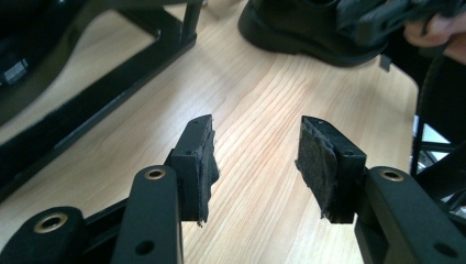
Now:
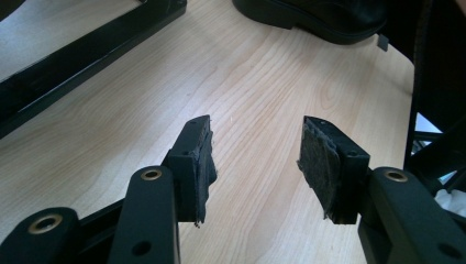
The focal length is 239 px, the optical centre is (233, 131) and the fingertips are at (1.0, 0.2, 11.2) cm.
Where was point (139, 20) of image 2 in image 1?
[152, 55]
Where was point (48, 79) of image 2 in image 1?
[75, 118]
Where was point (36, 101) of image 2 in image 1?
[65, 138]
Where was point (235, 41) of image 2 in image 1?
[243, 70]
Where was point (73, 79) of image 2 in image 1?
[95, 117]
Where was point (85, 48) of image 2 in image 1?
[105, 87]
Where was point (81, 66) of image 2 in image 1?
[103, 103]
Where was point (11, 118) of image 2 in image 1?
[44, 155]
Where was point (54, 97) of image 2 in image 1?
[78, 134]
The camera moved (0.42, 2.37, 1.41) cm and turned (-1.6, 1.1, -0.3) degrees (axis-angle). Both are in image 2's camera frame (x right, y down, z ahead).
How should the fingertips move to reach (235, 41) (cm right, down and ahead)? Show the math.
Same point in image 1: (243, 70)
Lens distortion: small
Without the rotation = (243, 70) rotated by (1.6, -1.1, 0.3) degrees = (239, 63)
Disparity in y = 63 − 41 = 22 px
Pixels from centre = 63 − 131 = -68 px
Depth = (focal length × move down − pixels from centre × move ahead) / disparity = (239 × 2.37 − (-68) × 1.41) / 22 = (566.43 − (-95.88)) / 22 = 662.31 / 22 = 30.1 cm
Right of the camera ≈ 0.3 cm
Down from the camera ≈ -11.5 cm
Offset = (right, down, depth) − fingertips = (0.3, -11.5, 30.1) − (1.0, 0.2, 11.2) = (-0.7, -11.7, 18.9) cm
Between the fingers? no
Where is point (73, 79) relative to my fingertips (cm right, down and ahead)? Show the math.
Same point in image 1: (95, 117)
Lens distortion: small
Without the rotation = (95, 117) rotated by (1.6, -1.1, 0.3) degrees = (89, 109)
Disparity in y = 109 − 79 = 30 px
Pixels from centre = 109 − 131 = -22 px
Depth = (focal length × move down − pixels from centre × move ahead) / disparity = (239 × 2.37 − (-22) × 1.41) / 30 = (566.43 − (-31.02)) / 30 = 597.45 / 30 = 19.9 cm
Right of the camera ≈ -13.5 cm
Down from the camera ≈ -4.4 cm
Offset = (right, down, depth) − fingertips = (-13.5, -4.4, 19.9) − (1.0, 0.2, 11.2) = (-14.5, -4.6, 8.7) cm
Between the fingers? no
